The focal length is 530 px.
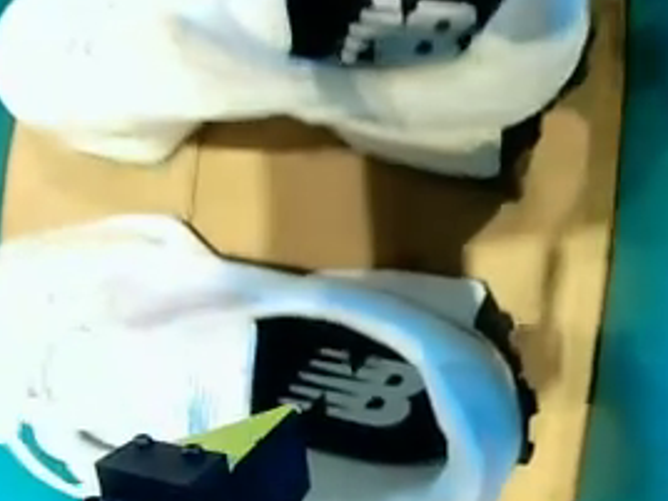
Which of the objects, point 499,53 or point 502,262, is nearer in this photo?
point 499,53

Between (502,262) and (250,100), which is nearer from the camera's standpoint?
(250,100)

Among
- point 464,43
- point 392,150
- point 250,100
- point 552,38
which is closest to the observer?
point 552,38

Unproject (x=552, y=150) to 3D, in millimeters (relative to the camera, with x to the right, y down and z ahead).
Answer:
(102, -48, 232)

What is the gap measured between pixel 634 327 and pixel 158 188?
240mm

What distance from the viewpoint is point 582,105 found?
0.749 ft

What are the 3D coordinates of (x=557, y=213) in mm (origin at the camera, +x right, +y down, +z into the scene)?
(105, -17, 232)

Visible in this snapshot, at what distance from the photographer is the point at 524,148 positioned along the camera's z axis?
0.23 metres

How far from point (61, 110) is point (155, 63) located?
0.07 metres

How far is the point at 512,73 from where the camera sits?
0.14m

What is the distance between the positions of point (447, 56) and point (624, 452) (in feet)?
0.59

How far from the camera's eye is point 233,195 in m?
0.26

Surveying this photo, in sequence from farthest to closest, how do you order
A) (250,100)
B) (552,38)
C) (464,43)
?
1. (464,43)
2. (250,100)
3. (552,38)

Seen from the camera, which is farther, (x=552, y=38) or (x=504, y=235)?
(x=504, y=235)

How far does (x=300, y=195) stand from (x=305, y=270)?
0.04 meters

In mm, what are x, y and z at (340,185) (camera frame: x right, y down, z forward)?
(3, -31, 251)

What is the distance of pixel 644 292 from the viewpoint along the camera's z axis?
0.614 ft

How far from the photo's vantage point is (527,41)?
13.2 cm

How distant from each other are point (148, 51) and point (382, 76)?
0.09 meters

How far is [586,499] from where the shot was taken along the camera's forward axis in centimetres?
21.6

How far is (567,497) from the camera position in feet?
0.76

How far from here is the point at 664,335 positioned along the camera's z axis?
6.48 inches

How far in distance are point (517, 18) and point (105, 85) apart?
158 mm
